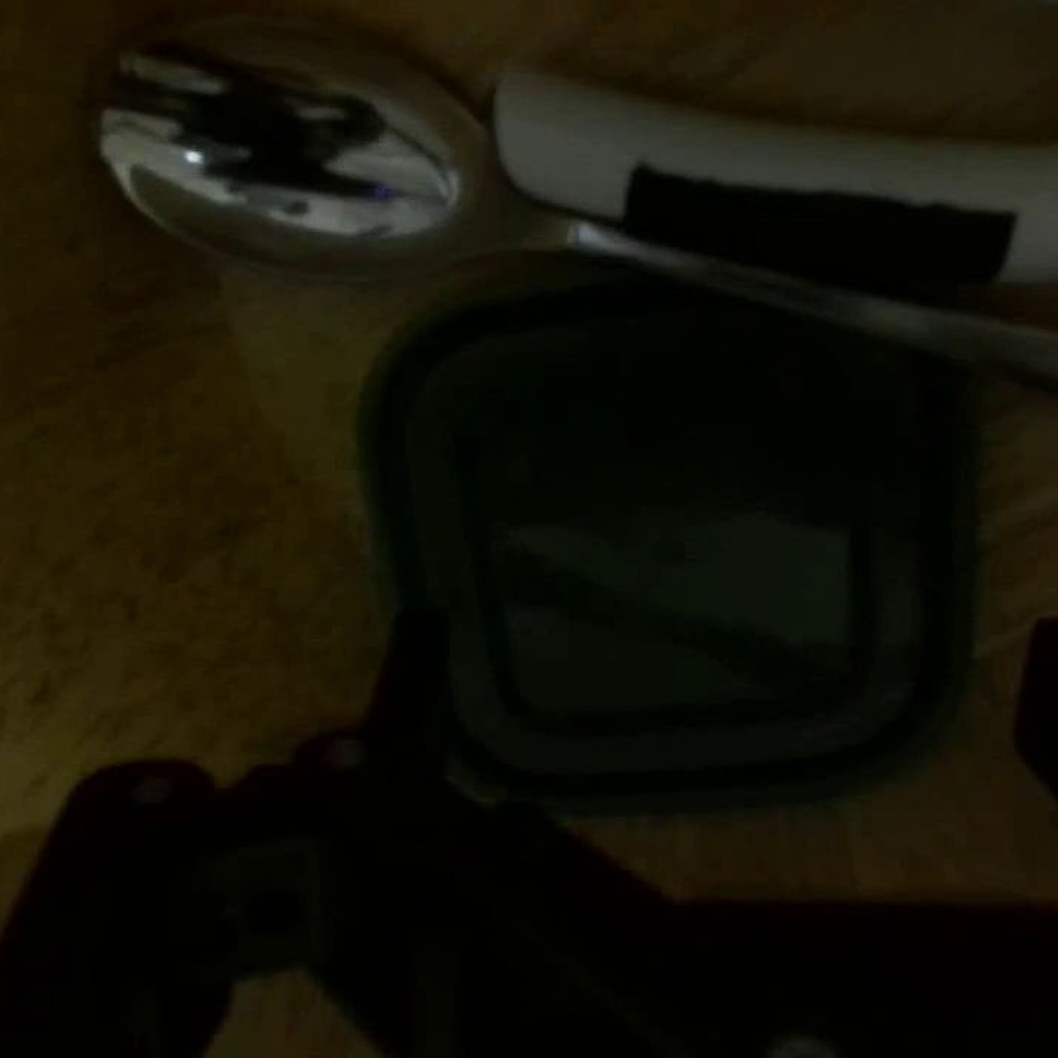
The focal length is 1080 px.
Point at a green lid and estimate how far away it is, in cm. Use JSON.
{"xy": [667, 588], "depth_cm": 17.2}
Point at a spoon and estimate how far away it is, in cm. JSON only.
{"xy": [757, 279], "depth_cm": 14.9}
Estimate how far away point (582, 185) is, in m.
0.145
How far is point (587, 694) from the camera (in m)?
0.180
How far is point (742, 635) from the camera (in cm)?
17.3
